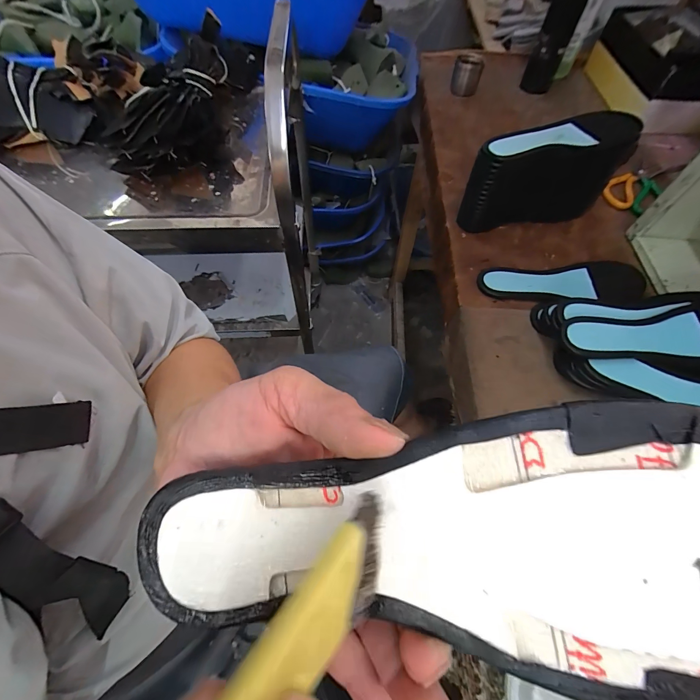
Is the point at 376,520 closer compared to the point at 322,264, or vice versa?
the point at 376,520

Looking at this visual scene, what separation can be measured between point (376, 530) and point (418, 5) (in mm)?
1856

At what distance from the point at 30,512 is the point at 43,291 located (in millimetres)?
127

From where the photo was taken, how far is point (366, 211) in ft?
3.346

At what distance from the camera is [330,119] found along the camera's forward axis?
784 millimetres

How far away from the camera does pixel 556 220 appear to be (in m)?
0.556

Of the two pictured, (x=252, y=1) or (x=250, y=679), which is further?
(x=252, y=1)

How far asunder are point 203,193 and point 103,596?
21.06 inches

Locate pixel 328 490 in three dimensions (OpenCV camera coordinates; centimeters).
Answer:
(-0.8, 5.1, 12.0)

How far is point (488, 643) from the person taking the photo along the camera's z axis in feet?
0.318

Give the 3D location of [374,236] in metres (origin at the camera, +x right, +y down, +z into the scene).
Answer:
(0.089, -0.409, 1.189)

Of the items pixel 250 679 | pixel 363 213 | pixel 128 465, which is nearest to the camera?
pixel 250 679

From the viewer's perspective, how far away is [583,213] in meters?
0.546

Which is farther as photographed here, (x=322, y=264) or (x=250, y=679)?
(x=322, y=264)

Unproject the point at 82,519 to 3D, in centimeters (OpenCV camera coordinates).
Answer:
(-17.9, 11.3, 22.0)

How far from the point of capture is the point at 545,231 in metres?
0.535

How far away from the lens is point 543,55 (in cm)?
69.6

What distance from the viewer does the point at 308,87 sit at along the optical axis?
72.8 centimetres

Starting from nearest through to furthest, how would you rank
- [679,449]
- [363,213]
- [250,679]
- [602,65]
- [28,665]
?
[250,679], [679,449], [28,665], [602,65], [363,213]

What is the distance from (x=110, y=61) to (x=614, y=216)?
3.252 feet

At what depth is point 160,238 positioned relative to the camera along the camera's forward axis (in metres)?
0.506

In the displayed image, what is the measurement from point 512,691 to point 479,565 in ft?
0.928

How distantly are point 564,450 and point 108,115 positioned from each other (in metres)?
0.865
